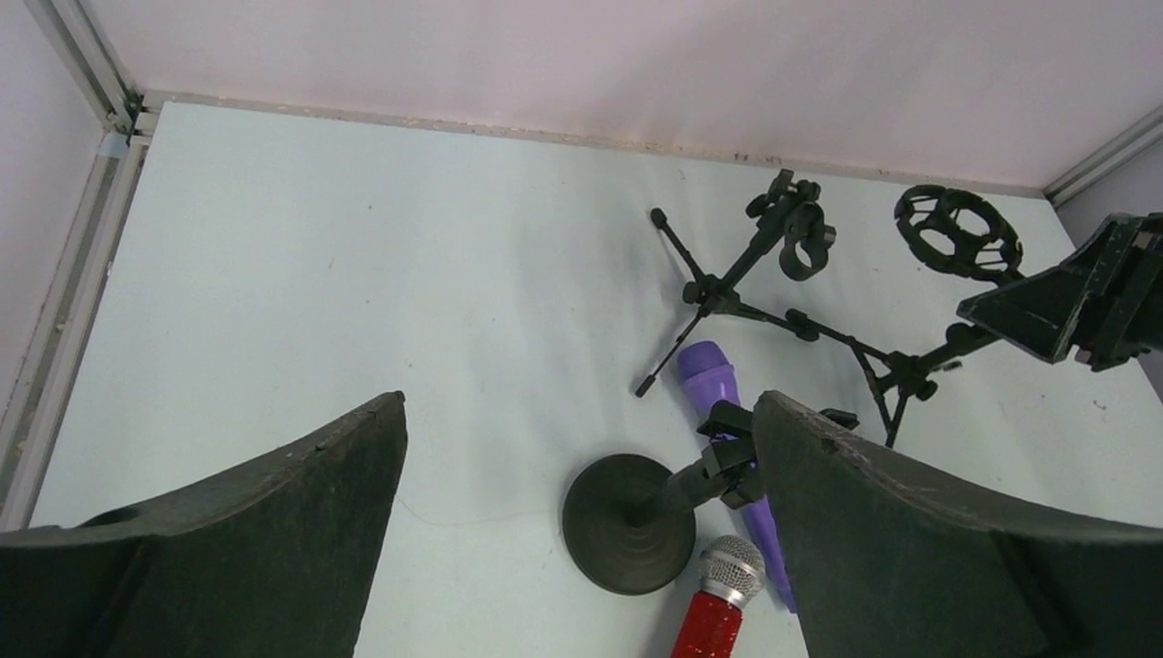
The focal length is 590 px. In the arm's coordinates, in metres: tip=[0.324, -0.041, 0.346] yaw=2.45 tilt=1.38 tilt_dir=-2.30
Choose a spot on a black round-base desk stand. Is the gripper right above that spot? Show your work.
Black round-base desk stand: at (627, 514)
Where the gripper would land: (482, 570)
Offset right in the picture ≈ 0.108 m
Offset up in the picture ≈ 0.043 m
Picture right, in the arm's axes = (cos(yaw), sin(yaw)) = (cos(2.45), sin(2.45)) = (-0.770, 0.638)
Picture up, in the arm's axes = (-sin(yaw), cos(yaw)) = (-0.638, -0.770)
Move = offset right × picture right + offset up × picture up = 0.108 × (-0.770, 0.638) + 0.043 × (-0.638, -0.770) = (-0.111, 0.036) m
New position = tip + move = (0.324, -0.041) + (-0.111, 0.036) = (0.213, -0.005) m
Length of the move = √((-0.111)² + 0.036²) = 0.117 m
Lined up (within 0.02 m)? 0.117 ≥ 0.02, so no
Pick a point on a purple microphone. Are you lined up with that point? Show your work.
Purple microphone: at (704, 366)
Where the gripper would land: (482, 570)
Offset right in the picture ≈ 0.176 m
Offset up in the picture ≈ 0.167 m
Picture right, in the arm's axes = (cos(yaw), sin(yaw)) = (cos(2.45), sin(2.45)) = (-0.770, 0.638)
Picture up, in the arm's axes = (-sin(yaw), cos(yaw)) = (-0.638, -0.770)
Move = offset right × picture right + offset up × picture up = 0.176 × (-0.770, 0.638) + 0.167 × (-0.638, -0.770) = (-0.242, -0.016) m
New position = tip + move = (0.324, -0.041) + (-0.242, -0.016) = (0.082, -0.057) m
Length of the move = √((-0.242)² + (-0.016)²) = 0.243 m
Lined up (within 0.02 m)? 0.243 ≥ 0.02, so no
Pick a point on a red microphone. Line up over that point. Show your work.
Red microphone: at (733, 558)
Where the gripper would land: (482, 570)
Offset right in the picture ≈ 0.183 m
Offset up in the picture ≈ 0.008 m
Picture right, in the arm's axes = (cos(yaw), sin(yaw)) = (cos(2.45), sin(2.45)) = (-0.770, 0.638)
Picture up, in the arm's axes = (-sin(yaw), cos(yaw)) = (-0.638, -0.770)
Move = offset right × picture right + offset up × picture up = 0.183 × (-0.770, 0.638) + 0.008 × (-0.638, -0.770) = (-0.146, 0.111) m
New position = tip + move = (0.324, -0.041) + (-0.146, 0.111) = (0.178, 0.070) m
Length of the move = √((-0.146)² + 0.111²) = 0.183 m
Lined up to begin with (within 0.02 m)? 0.183 ≥ 0.02, so no
